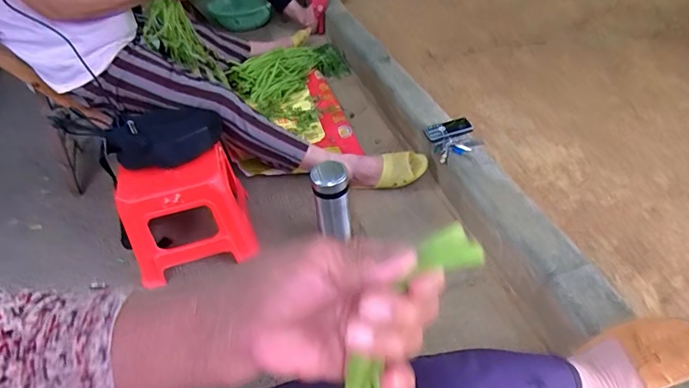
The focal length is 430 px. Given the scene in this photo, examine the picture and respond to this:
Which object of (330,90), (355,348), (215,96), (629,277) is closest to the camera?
(355,348)

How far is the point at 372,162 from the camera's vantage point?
1172mm

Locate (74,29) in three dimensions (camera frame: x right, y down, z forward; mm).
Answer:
(-681, -413, 1090)

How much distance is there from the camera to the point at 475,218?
39.13 inches

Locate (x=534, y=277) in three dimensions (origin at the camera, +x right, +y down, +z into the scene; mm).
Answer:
(378, 167, 863)

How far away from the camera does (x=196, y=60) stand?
1.39m

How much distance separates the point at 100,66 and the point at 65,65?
85 mm

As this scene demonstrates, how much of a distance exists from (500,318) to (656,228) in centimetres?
39.8

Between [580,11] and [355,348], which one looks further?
[580,11]

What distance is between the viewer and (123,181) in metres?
1.02

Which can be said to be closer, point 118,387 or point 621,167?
point 118,387

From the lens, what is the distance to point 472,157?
1.07 meters

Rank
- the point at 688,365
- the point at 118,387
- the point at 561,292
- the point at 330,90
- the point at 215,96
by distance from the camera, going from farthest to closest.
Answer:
the point at 330,90
the point at 215,96
the point at 561,292
the point at 688,365
the point at 118,387

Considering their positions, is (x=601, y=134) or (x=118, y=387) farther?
(x=601, y=134)

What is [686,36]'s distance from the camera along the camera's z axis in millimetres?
1461

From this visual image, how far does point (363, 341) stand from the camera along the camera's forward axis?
0.22 metres

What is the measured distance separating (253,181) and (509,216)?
0.73 m

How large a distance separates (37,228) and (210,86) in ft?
2.13

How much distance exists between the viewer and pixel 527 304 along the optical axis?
86.7cm

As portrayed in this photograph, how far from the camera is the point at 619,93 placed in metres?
1.29

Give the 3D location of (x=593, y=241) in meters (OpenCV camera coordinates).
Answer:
(0.533, 0.102, 0.926)

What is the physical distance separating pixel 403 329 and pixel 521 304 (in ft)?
2.44

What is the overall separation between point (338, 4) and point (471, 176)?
3.042 feet
